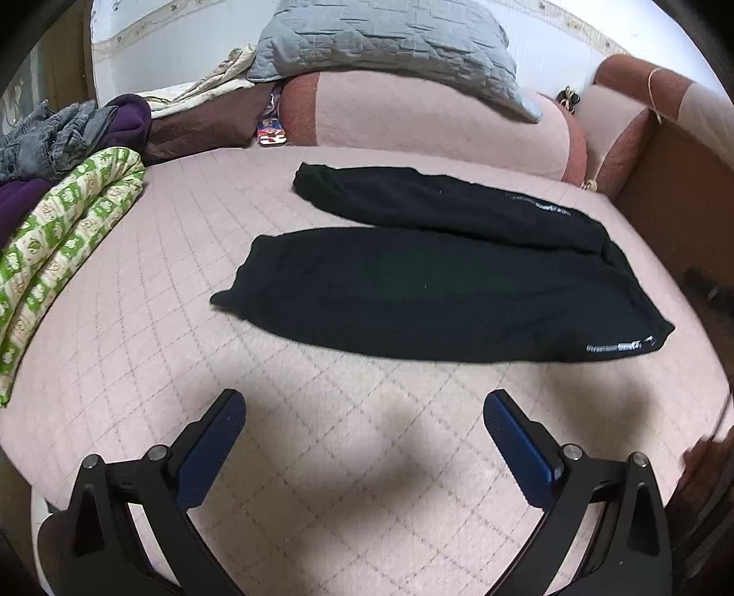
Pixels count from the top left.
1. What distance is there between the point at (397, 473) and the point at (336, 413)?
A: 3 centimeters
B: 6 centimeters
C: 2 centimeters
B: 6 centimeters
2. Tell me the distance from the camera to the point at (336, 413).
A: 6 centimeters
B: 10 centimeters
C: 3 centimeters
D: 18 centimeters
D: 18 centimeters
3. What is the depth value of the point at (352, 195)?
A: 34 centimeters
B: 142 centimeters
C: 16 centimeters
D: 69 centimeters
A: 34 centimeters
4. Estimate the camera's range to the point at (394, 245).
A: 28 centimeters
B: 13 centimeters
A: 28 centimeters
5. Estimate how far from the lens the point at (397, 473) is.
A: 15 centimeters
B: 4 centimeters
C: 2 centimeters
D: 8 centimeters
A: 15 centimeters
